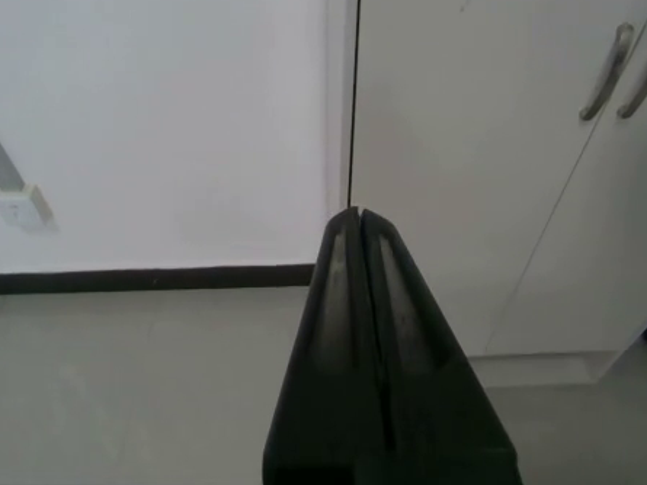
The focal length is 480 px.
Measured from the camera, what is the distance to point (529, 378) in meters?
0.879

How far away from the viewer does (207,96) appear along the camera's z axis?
687 mm

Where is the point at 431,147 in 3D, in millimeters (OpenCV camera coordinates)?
(102, -91, 457)

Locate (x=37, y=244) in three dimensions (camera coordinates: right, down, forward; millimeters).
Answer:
(-531, 4, 875)

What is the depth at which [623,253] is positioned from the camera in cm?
60.0

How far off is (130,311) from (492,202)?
738 millimetres

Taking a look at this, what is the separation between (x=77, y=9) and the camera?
1.955ft

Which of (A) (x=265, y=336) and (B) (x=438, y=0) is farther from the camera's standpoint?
(A) (x=265, y=336)

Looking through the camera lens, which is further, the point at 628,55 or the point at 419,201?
the point at 419,201

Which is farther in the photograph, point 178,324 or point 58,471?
point 178,324

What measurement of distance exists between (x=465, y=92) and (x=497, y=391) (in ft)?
2.066

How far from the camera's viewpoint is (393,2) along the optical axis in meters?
0.357

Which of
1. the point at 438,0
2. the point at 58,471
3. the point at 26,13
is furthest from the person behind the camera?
the point at 58,471

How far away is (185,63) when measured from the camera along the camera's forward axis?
65.2cm

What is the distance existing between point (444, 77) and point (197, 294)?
72.5 cm

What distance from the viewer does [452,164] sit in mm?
474

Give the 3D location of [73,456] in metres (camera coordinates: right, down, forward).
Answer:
(-0.413, 0.354, 0.775)

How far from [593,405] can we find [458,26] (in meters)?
0.772

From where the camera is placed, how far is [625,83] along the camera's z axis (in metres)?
0.427

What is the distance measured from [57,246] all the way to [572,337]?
0.909 m

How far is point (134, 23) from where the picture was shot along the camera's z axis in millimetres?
612

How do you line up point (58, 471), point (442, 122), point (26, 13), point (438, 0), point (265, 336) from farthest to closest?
point (265, 336) → point (58, 471) → point (26, 13) → point (442, 122) → point (438, 0)

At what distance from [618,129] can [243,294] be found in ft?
2.378
